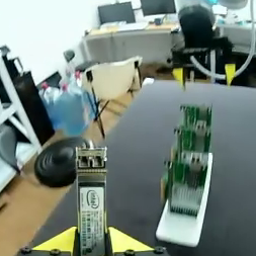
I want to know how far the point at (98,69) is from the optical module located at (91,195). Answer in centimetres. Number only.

153.0

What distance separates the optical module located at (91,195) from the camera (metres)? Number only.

0.097

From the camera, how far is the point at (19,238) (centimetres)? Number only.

111.6

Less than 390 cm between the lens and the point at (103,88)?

yep

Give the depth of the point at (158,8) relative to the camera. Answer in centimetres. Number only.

257.1

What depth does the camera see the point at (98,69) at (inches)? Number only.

60.6

